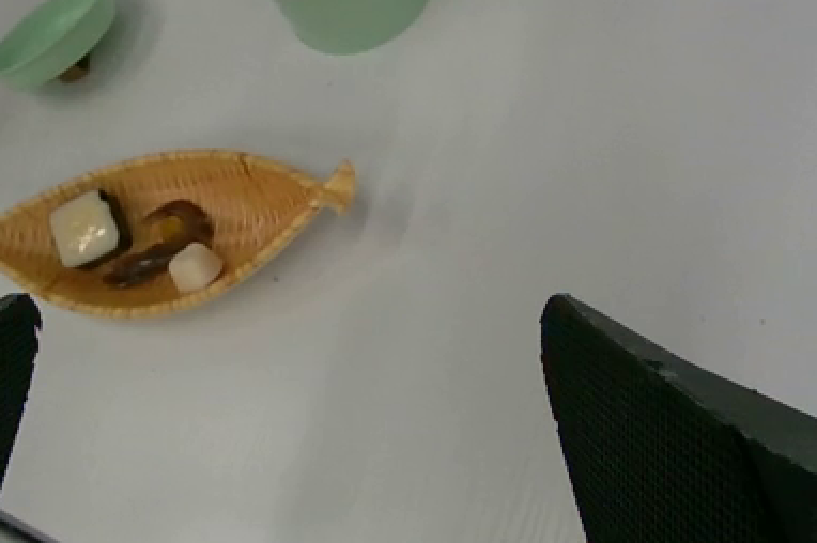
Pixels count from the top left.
<question>State the distance between the gripper fingertips and the orange leaf-shaped tray at 257,202. Measure in cm. Digits only.</question>
<answer>34.8</answer>
